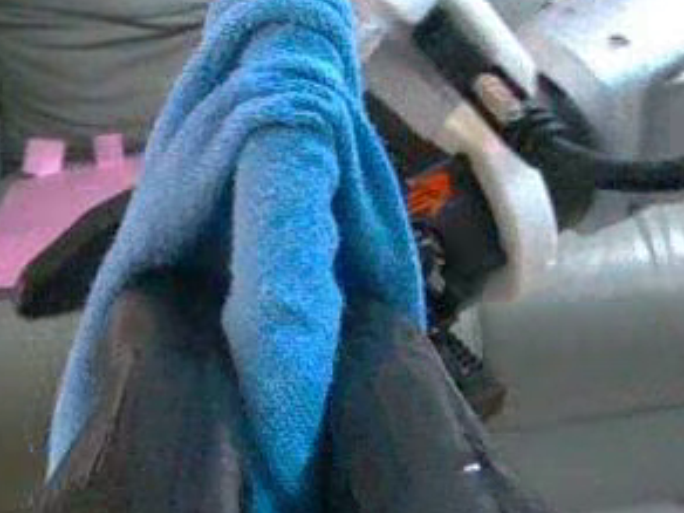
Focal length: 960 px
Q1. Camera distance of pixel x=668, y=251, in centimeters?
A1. Depth: 93.6 cm.

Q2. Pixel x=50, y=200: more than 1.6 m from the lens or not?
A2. No.

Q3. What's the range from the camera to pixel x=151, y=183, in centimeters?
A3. It's roughly 9.6 cm from the lens.

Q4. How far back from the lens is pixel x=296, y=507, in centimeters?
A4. About 6.7 cm.

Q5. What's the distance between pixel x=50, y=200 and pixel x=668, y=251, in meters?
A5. Roughly 0.661 m in a straight line.

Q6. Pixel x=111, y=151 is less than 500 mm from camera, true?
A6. No.

